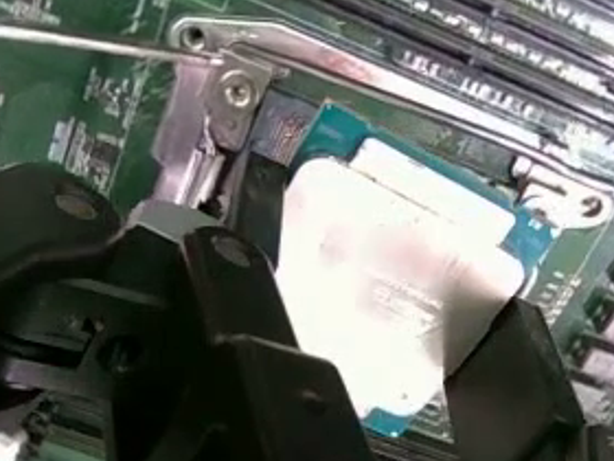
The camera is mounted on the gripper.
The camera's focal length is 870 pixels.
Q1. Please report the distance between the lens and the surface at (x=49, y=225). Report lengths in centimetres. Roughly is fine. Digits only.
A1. 10

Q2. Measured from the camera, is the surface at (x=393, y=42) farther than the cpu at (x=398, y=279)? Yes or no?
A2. Yes.

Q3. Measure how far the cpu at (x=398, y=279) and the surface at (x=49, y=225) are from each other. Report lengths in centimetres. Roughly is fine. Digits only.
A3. 7

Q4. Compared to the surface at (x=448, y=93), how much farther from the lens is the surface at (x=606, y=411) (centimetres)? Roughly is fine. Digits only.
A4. 3

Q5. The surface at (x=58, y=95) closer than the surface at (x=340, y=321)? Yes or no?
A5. No.

